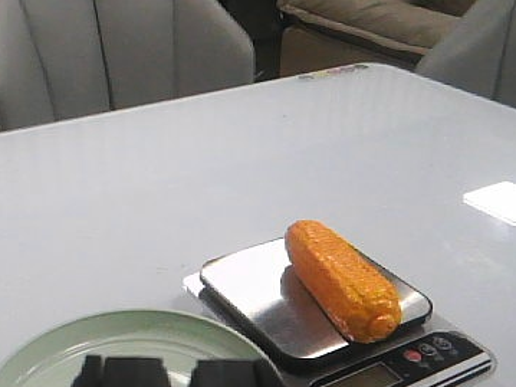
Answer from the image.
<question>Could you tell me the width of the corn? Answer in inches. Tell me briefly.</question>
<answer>Measured across, the corn comes to 1.8 inches.</answer>
